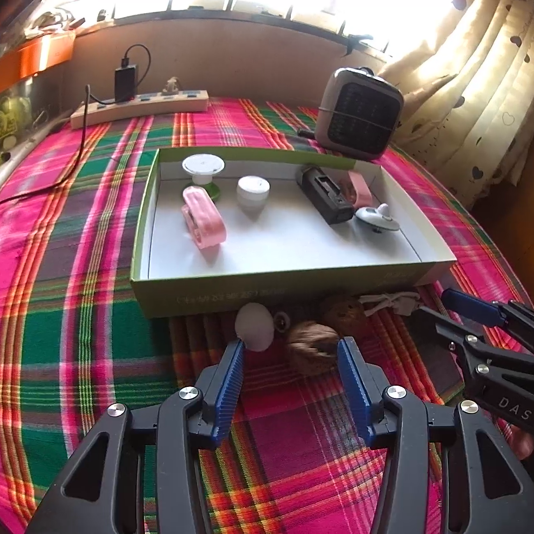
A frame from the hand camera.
How far from the pink clip seen at (205, 222) is the small round white tub seen at (253, 191)? Answer: Roughly 2.2 inches in a straight line.
The small round white tub seen at (253, 191) — how wide is it in reality? Answer: I'd say 1.0 inches.
From where this photo was taken, how far away is the small round white tub seen at (253, 191)? Answer: Close to 7.5 inches.
Depth-wise, the black boxy gadget seen at (324, 195) or the pink clip seen at (205, 222): which comes first? Answer: The pink clip is in front.
